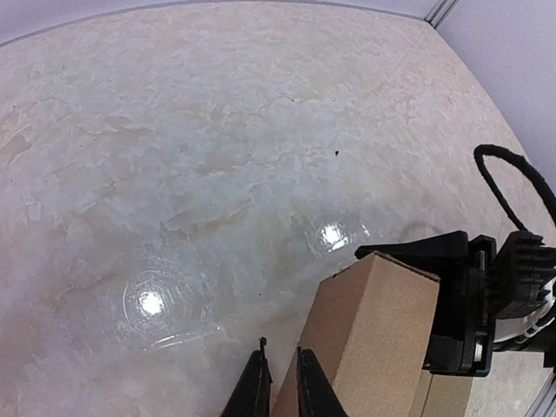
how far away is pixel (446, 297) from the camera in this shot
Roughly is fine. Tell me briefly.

The depth of pixel (446, 297) is 18 centimeters.

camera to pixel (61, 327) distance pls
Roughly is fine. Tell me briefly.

Pixel (61, 327) is at a depth of 18 centimeters.

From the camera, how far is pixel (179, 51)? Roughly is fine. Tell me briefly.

In camera coordinates, pixel (179, 51) has a depth of 31 centimeters.

